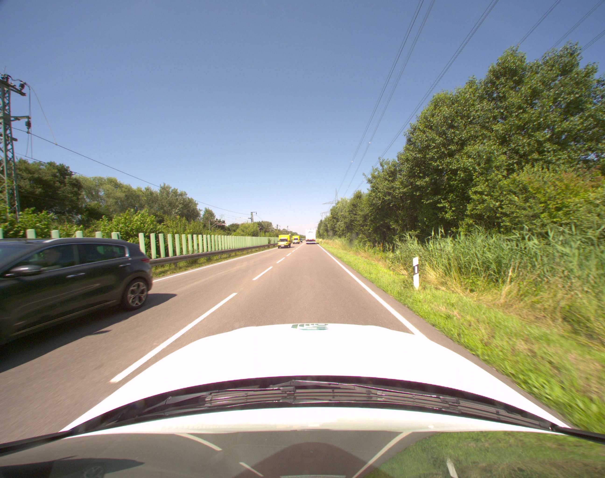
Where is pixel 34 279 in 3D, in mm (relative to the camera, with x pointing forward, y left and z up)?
(3366, 4049, -610)

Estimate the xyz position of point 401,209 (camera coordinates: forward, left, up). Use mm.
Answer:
(17443, -7314, 2157)

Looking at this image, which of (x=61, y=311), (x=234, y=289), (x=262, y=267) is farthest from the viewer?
(x=262, y=267)

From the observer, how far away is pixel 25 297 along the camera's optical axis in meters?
3.20

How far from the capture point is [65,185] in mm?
36637

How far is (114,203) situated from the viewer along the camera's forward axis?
164ft

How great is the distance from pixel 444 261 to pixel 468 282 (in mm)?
1148

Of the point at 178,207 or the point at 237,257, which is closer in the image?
the point at 237,257

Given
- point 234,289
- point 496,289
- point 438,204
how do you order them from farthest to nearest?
1. point 438,204
2. point 234,289
3. point 496,289

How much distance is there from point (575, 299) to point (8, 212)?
1610cm

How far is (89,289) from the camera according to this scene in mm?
3976

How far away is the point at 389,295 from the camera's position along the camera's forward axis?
232 inches

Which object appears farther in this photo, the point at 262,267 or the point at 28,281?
the point at 262,267

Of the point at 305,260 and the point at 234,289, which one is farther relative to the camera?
the point at 305,260

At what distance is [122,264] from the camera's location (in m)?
4.82

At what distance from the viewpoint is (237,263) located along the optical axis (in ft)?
47.6

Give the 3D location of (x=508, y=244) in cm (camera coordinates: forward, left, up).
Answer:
(630, -560, -19)

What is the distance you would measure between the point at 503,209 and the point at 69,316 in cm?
1129

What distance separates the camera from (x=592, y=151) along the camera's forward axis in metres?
7.95

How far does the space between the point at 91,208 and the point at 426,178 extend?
181 feet

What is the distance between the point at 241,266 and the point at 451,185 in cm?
1145

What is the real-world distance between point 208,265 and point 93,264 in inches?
414

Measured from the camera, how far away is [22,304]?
10.3 ft
